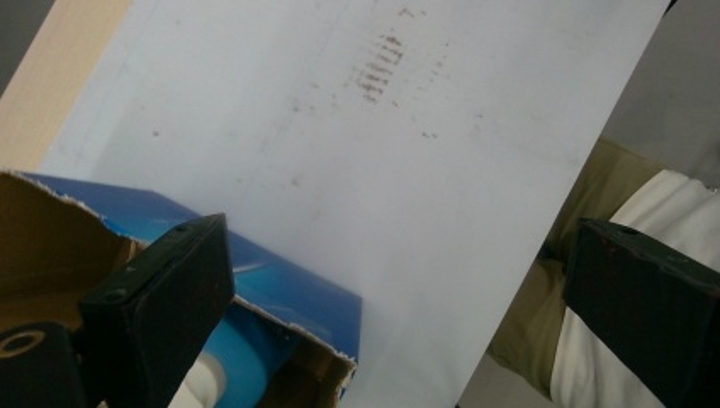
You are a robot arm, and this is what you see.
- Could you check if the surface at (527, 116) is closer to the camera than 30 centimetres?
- No
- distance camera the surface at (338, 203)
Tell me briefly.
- Approximately 39.1 centimetres.
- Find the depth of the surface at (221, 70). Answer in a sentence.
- It's roughly 39.4 centimetres from the lens.
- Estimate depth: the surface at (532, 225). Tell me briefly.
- 39.1 centimetres, roughly.
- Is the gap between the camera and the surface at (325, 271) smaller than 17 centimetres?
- No
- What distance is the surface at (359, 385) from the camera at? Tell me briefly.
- 38.8 centimetres, roughly.
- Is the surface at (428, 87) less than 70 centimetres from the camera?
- Yes
